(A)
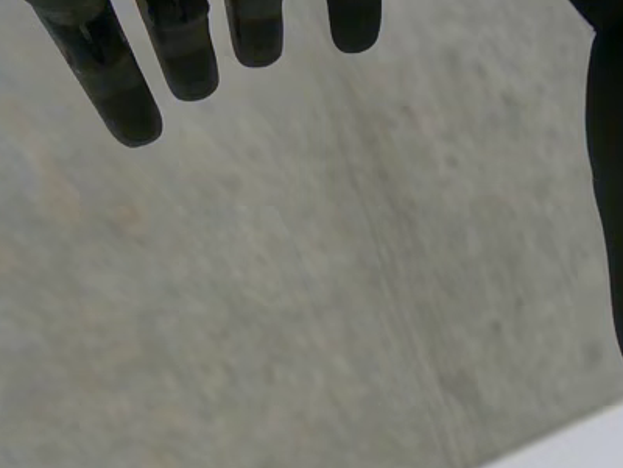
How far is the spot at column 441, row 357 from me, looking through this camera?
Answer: 27.0 inches
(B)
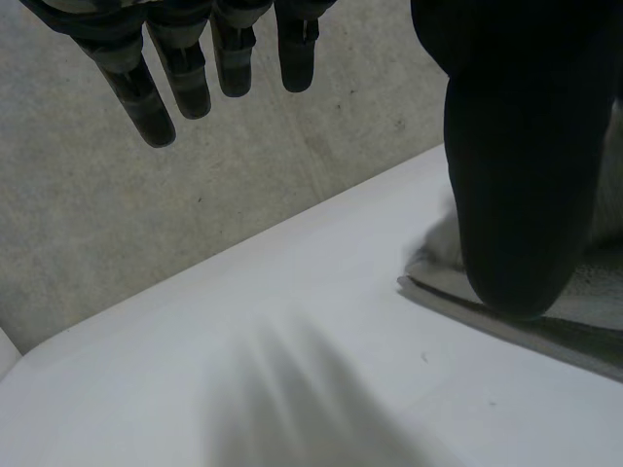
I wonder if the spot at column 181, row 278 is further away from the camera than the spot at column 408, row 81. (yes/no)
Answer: no
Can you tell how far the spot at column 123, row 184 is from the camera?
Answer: 24.3 inches
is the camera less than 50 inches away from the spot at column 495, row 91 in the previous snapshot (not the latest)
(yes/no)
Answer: yes
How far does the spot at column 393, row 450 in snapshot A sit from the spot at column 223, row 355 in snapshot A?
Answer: 8.6 inches
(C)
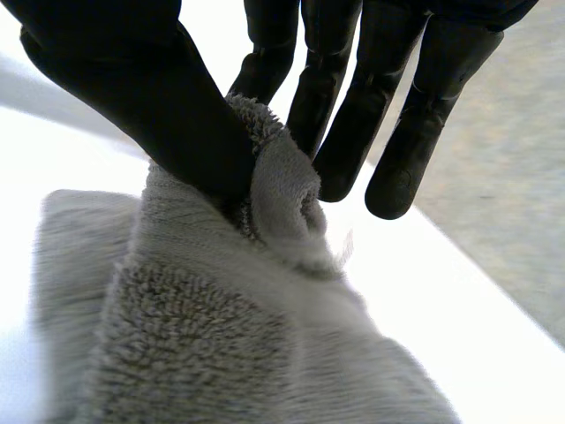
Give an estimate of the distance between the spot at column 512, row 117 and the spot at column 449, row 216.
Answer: 7.9 inches
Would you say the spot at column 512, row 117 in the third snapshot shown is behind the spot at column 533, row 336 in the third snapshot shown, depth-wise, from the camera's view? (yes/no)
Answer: yes
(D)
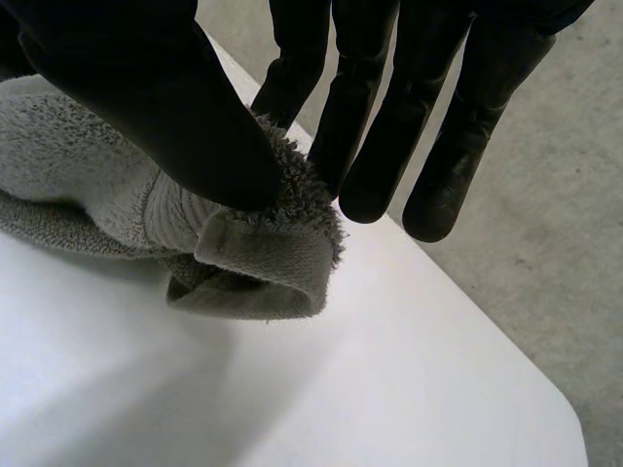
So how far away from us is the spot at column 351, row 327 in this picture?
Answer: 16.0 inches
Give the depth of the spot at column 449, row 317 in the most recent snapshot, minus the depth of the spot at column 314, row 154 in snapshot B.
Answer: -5.9 inches
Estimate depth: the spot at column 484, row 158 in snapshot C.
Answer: 24.5 inches
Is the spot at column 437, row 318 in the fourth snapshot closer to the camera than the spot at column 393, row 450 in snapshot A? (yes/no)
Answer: yes
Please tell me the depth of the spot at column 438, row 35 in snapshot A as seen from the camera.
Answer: 27.8 inches
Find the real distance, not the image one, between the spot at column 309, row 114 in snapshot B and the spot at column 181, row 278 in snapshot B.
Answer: 14.5 inches
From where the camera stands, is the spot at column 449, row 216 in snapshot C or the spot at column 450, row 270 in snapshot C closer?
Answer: the spot at column 450, row 270 in snapshot C
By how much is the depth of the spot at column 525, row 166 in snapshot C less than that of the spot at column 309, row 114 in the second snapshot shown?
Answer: 5.2 inches
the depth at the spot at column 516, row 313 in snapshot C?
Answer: 20.3 inches
